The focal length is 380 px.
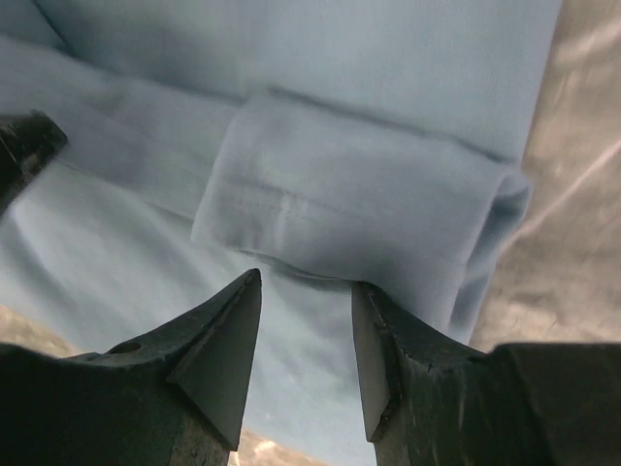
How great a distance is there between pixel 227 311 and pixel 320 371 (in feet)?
0.271

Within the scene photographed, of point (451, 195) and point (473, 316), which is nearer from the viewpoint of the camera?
point (451, 195)

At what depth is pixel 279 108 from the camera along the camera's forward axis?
0.131m

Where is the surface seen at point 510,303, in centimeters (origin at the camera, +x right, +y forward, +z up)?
(7.7, 15.2, -2.9)

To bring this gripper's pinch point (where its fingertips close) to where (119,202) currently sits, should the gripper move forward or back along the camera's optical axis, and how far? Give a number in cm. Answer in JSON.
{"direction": "forward", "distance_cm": 2.6}

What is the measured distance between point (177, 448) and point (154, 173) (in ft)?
0.354

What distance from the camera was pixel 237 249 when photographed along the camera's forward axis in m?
0.136

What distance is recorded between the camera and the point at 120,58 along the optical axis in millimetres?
149

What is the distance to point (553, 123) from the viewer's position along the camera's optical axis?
0.388 ft

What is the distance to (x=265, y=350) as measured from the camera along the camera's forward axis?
0.178m

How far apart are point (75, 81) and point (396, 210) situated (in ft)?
0.437

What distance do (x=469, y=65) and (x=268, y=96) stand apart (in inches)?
2.60

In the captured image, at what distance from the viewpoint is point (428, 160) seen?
11.9 centimetres

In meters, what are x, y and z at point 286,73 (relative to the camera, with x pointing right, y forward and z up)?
(-0.011, 0.131, 0.054)

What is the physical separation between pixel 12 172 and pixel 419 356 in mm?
131

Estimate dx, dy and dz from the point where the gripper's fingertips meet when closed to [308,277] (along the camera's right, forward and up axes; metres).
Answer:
(0.001, -0.002, 0.001)

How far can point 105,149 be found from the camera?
150mm

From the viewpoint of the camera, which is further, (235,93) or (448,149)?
(235,93)

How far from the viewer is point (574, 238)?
132 mm

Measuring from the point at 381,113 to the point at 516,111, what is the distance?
1.58 inches

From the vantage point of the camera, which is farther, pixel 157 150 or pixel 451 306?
pixel 157 150

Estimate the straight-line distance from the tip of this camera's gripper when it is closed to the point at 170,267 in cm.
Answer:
7.4

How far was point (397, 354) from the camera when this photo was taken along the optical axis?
7.2 centimetres

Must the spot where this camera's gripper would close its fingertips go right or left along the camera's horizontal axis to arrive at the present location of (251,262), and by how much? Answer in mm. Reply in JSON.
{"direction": "left", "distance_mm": 22}

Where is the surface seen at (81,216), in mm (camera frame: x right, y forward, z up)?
(-117, 186, 7)
